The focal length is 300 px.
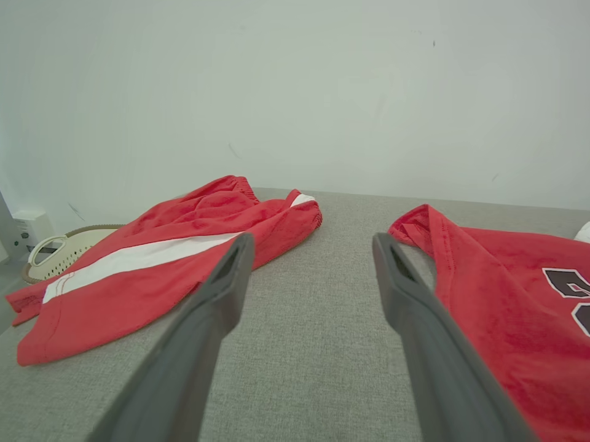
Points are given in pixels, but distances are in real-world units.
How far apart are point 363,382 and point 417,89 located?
53.1 centimetres

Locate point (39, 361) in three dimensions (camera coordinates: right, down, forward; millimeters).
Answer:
(-185, 103, 219)

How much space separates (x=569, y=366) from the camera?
19.0 centimetres

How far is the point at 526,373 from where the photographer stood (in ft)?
0.63

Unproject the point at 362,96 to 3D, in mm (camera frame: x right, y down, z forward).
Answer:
(130, -241, 567)

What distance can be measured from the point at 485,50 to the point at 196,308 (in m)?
0.65

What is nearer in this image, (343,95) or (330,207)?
(330,207)

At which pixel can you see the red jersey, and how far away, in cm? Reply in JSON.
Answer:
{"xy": [518, 295], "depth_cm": 22.6}

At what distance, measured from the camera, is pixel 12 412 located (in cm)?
19.6

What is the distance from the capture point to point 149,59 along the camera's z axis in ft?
1.96

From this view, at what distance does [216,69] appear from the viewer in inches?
23.14

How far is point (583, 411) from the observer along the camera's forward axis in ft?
0.55

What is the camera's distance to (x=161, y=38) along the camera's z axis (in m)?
0.58

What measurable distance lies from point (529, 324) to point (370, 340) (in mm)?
119

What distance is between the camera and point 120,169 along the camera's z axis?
717 mm

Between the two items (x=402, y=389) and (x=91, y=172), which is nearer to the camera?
(x=402, y=389)

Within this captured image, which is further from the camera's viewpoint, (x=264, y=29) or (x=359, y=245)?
(x=264, y=29)

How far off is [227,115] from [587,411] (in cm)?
65.1

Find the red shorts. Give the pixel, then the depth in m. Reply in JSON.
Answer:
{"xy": [162, 263], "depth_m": 0.292}
